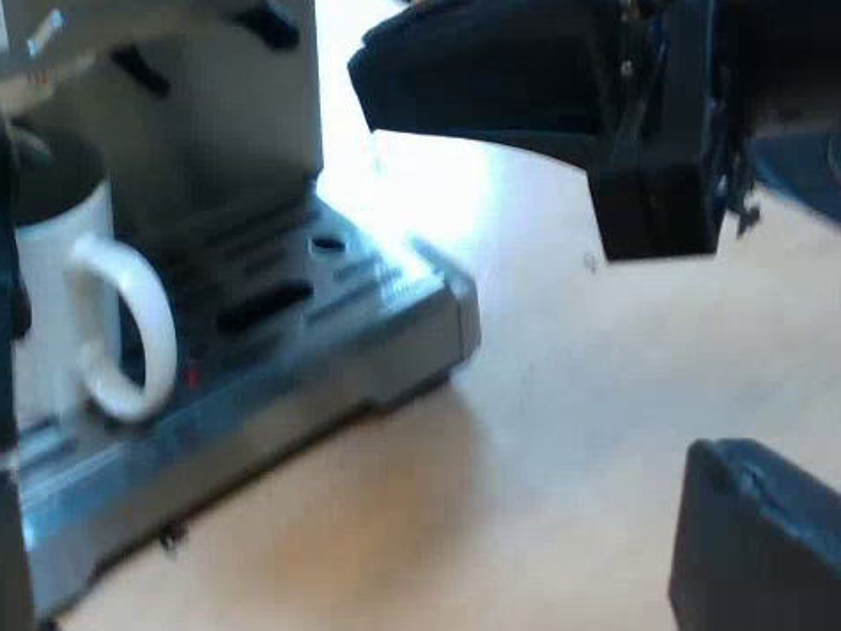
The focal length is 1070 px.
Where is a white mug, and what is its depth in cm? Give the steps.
Position in the image: (77, 272)
Endpoints: (94, 149), (94, 401)
Size in the image = 401 - 149 = 252 px
True size ≈ 10.2 cm
Depth = focal length * true size / size in the image = 1070 * 10.2 / 252 = 43.3 cm
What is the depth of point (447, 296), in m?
0.529
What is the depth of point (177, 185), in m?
0.539
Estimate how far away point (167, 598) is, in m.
0.448
